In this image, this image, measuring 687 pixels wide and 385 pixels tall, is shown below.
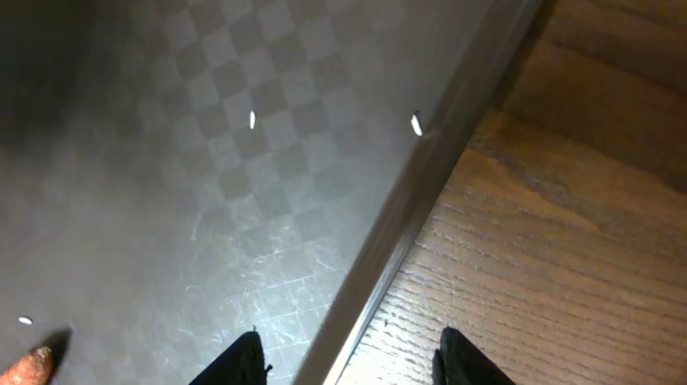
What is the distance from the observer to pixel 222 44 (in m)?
0.165

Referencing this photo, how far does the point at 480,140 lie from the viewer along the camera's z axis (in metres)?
0.146

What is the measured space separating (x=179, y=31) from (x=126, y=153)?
0.182 ft

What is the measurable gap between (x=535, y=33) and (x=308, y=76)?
0.076 meters

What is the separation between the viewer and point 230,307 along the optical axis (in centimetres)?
17.8

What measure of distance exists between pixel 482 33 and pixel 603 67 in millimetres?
38

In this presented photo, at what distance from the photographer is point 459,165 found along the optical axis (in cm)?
14.9

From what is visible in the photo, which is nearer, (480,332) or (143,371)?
(480,332)

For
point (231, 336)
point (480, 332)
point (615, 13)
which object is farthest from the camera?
point (231, 336)

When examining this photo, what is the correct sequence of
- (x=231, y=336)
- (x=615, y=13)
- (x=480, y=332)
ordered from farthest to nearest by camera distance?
(x=231, y=336)
(x=480, y=332)
(x=615, y=13)

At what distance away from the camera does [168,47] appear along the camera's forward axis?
0.170 meters

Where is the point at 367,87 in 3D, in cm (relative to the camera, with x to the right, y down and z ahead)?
(0.8, -3.7, 15.2)

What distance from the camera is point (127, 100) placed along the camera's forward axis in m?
0.178

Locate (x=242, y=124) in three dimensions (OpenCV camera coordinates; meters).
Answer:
(-0.039, -0.026, 0.166)

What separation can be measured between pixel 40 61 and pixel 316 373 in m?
0.178

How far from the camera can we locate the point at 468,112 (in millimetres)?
145

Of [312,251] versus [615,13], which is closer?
[615,13]

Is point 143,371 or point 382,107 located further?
point 143,371

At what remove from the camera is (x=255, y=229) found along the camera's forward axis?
0.171m

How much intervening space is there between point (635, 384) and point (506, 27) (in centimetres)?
12.6

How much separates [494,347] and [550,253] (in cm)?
3.9

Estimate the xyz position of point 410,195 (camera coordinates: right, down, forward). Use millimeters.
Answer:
(24, 1, 153)

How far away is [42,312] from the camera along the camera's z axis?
207 millimetres
